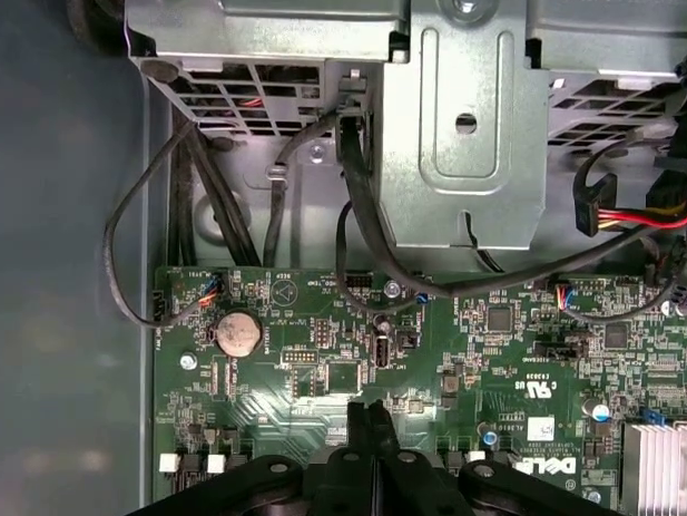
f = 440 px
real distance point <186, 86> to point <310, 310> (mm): 109
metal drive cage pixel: <465, 125>
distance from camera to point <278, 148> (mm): 225
